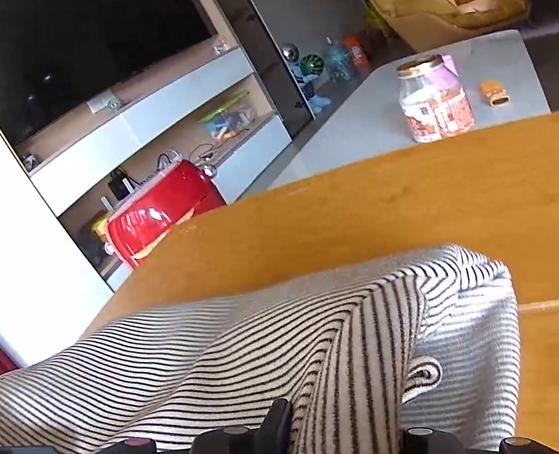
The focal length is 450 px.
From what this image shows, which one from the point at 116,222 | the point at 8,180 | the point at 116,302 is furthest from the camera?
the point at 8,180

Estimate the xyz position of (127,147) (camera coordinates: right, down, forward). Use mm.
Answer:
(-708, -386, 1996)

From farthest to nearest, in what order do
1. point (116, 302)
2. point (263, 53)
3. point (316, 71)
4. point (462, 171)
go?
point (316, 71) → point (263, 53) → point (116, 302) → point (462, 171)

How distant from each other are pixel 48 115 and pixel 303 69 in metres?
2.088

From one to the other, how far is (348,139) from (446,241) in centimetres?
75.8

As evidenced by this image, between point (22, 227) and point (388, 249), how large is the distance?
5.220ft

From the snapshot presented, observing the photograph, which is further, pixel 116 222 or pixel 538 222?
pixel 116 222

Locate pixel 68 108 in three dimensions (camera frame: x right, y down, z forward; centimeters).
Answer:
(-97.1, -57.7, 185.7)

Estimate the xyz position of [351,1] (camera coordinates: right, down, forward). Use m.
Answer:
(0.812, -2.856, 5.053)

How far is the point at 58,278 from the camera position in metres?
1.585

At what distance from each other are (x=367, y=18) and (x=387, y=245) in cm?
590.6

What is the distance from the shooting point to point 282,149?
2882 millimetres

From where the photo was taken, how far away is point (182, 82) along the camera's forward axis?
232.0 centimetres

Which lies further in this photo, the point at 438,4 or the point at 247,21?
the point at 247,21

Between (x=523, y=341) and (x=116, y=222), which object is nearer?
(x=523, y=341)

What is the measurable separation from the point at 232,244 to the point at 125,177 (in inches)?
77.09

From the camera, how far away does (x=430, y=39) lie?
2.108 meters

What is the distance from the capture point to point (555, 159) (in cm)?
29.9

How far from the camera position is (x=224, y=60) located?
261.3cm

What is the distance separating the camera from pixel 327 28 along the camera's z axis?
4334 millimetres

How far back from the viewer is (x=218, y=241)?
49.7cm

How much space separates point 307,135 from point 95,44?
1.492 m

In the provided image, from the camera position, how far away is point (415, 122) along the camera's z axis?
2.416 ft
